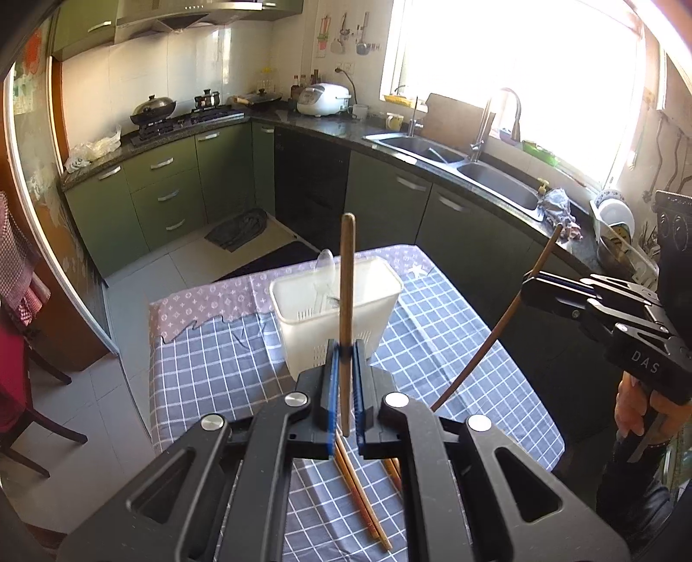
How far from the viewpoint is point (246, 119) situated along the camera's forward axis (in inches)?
55.29

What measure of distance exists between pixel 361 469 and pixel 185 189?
1736mm

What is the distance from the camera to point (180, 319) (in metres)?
0.417

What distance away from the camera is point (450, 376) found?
39.4cm

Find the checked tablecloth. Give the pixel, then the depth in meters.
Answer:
(207, 359), 0.374 meters

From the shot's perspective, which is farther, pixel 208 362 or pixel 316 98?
pixel 316 98

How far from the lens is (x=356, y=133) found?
1.123 meters

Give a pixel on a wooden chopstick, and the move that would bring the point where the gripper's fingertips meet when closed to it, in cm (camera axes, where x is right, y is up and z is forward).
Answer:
(346,281), offset (0.1, 3.5, -1.4)

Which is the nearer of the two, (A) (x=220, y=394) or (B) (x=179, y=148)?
(A) (x=220, y=394)

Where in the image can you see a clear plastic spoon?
(325, 263)

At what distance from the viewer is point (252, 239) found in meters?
1.749

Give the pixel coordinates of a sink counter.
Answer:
[475, 172]

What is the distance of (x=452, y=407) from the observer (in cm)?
35.4

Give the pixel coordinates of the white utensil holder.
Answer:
[333, 315]

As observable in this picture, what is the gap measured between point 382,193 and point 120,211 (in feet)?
4.870

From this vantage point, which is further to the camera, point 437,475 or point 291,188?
point 291,188

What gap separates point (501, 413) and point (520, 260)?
0.596 meters

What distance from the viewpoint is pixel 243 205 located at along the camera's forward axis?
6.054ft

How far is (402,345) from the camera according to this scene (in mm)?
433

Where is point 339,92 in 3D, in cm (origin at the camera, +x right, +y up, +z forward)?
(-2.7, 118.5, 134.4)

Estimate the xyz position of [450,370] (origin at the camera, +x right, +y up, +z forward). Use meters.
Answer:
(0.177, -0.145, 0.402)

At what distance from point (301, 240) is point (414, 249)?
4.098 feet

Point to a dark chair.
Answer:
[26,389]
